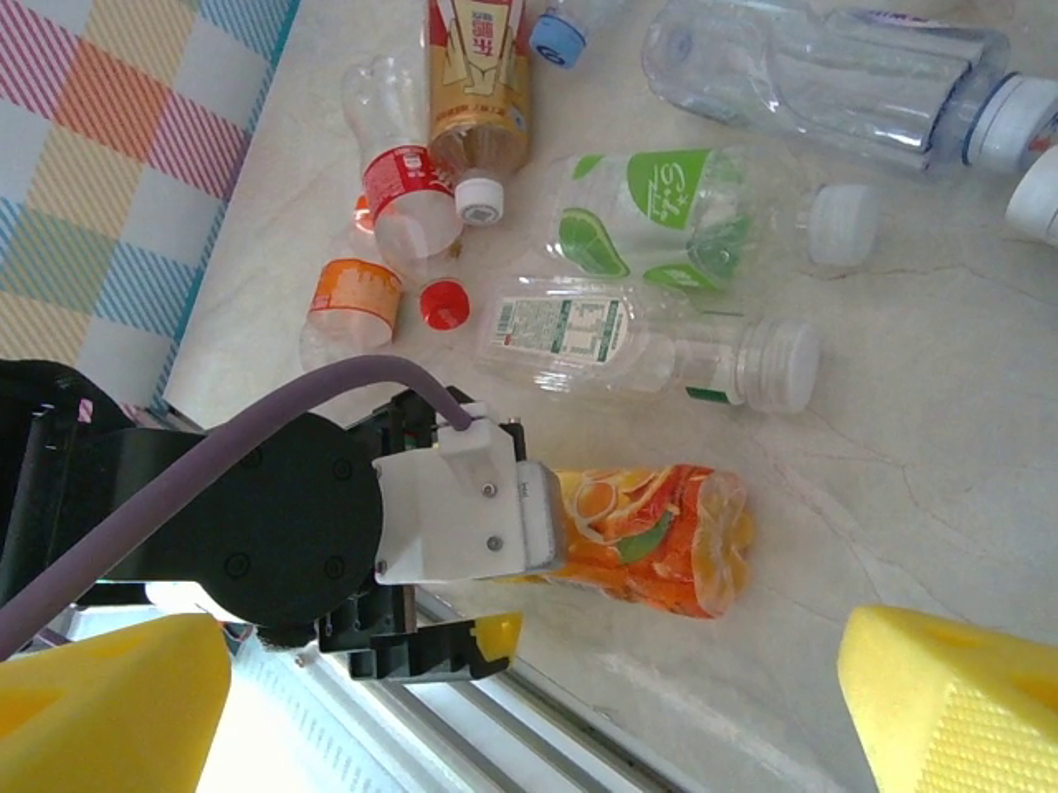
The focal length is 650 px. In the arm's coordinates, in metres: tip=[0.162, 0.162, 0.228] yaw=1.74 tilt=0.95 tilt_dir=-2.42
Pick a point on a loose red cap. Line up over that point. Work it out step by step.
Loose red cap: at (443, 301)
Going straight down, the gripper lands at: (851, 615)
Offset right in the picture ≈ -0.192 m
Offset up in the picture ≈ 0.181 m
Picture right, in the arm's axes = (cos(yaw), sin(yaw)) = (cos(1.74), sin(1.74)) = (-0.168, 0.986)
Picture up, in the arm's axes = (-sin(yaw), cos(yaw)) = (-0.986, -0.168)
Move = offset right × picture right + offset up × picture up = -0.192 × (-0.168, 0.986) + 0.181 × (-0.986, -0.168) = (-0.146, -0.220) m
Goal = tip + move = (0.162, 0.162) + (-0.146, -0.220) = (0.016, -0.058) m
Distance to move = √((-0.146)² + (-0.220)²) = 0.264 m
Lined up already (within 0.02 m)? 0.264 ≥ 0.02, so no
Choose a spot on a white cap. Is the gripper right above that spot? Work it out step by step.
White cap: at (784, 365)
Going straight down, the gripper lands at: (851, 615)
Offset right in the picture ≈ -0.002 m
Offset up in the picture ≈ 0.096 m
Picture right, in the arm's axes = (cos(yaw), sin(yaw)) = (cos(1.74), sin(1.74)) = (-0.168, 0.986)
Picture up, in the arm's axes = (-sin(yaw), cos(yaw)) = (-0.986, -0.168)
Move = offset right × picture right + offset up × picture up = -0.002 × (-0.168, 0.986) + 0.096 × (-0.986, -0.168) = (-0.094, -0.018) m
Goal = tip + move = (0.162, 0.162) + (-0.094, -0.018) = (0.068, 0.144) m
Distance to move = √((-0.094)² + (-0.018)²) = 0.096 m
Lined up (within 0.02 m)? 0.096 ≥ 0.02, so no
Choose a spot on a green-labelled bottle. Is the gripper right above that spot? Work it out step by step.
Green-labelled bottle: at (645, 217)
Going straight down, the gripper lands at: (851, 615)
Offset right in the picture ≈ -0.049 m
Offset up in the picture ≈ 0.174 m
Picture right, in the arm's axes = (cos(yaw), sin(yaw)) = (cos(1.74), sin(1.74)) = (-0.168, 0.986)
Picture up, in the arm's axes = (-sin(yaw), cos(yaw)) = (-0.986, -0.168)
Move = offset right × picture right + offset up × picture up = -0.049 × (-0.168, 0.986) + 0.174 × (-0.986, -0.168) = (-0.163, -0.078) m
Goal = tip + move = (0.162, 0.162) + (-0.163, -0.078) = (-0.001, 0.084) m
Distance to move = √((-0.163)² + (-0.078)²) = 0.181 m
Lined up (within 0.02 m)? 0.181 ≥ 0.02, so no
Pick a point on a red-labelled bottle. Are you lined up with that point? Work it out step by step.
Red-labelled bottle: at (405, 189)
Going straight down, the gripper lands at: (851, 615)
Offset right in the picture ≈ -0.214 m
Offset up in the picture ≈ 0.262 m
Picture right, in the arm's axes = (cos(yaw), sin(yaw)) = (cos(1.74), sin(1.74)) = (-0.168, 0.986)
Picture up, in the arm's axes = (-sin(yaw), cos(yaw)) = (-0.986, -0.168)
Move = offset right × picture right + offset up × picture up = -0.214 × (-0.168, 0.986) + 0.262 × (-0.986, -0.168) = (-0.222, -0.255) m
Goal = tip + move = (0.162, 0.162) + (-0.222, -0.255) = (-0.060, -0.093) m
Distance to move = √((-0.222)² + (-0.255)²) = 0.338 m
Lined up (within 0.02 m)? 0.338 ≥ 0.02, so no
